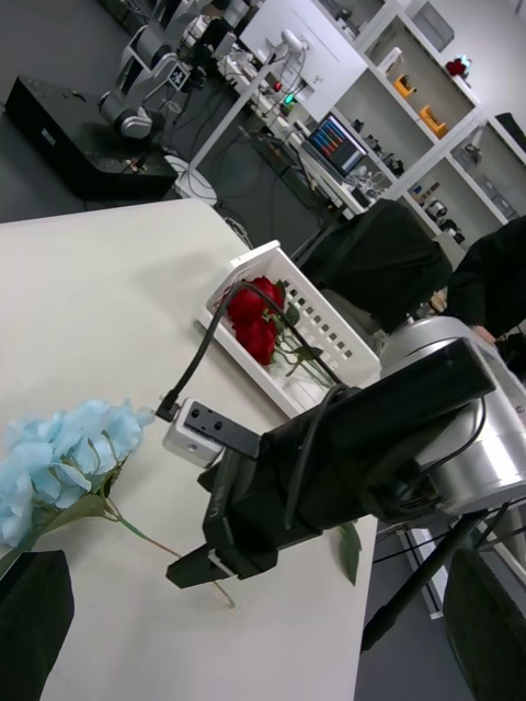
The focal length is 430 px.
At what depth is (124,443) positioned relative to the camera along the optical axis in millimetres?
390

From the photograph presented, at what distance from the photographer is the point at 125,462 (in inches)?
18.79

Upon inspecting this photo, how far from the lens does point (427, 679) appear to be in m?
1.788

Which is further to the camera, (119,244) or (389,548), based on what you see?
(389,548)

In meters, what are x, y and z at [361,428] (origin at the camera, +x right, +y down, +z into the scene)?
(0.061, 0.047, 0.260)

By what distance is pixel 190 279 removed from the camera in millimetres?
795

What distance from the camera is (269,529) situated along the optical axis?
311 mm

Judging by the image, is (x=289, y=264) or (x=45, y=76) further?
(x=45, y=76)

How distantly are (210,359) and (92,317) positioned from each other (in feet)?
0.653

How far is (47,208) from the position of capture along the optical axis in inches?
71.80

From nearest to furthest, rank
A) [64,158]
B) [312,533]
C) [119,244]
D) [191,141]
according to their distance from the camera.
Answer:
[312,533]
[119,244]
[64,158]
[191,141]

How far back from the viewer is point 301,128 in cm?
262.4

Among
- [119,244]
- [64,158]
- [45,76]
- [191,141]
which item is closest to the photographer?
[119,244]

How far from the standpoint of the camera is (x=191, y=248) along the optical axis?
87.3 centimetres

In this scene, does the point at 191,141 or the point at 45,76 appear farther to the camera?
the point at 191,141

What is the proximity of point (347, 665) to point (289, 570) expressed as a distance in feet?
0.421

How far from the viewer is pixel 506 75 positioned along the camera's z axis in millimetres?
3745

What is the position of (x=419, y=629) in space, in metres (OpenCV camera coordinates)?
(0.726, 1.278, 1.945)

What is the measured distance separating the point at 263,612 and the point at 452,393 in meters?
0.384

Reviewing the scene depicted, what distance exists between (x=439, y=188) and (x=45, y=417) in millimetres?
4672

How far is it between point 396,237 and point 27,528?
6.288 feet

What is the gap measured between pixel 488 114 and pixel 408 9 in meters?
1.152

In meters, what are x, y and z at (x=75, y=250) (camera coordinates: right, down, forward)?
(-0.272, -0.148, 0.627)
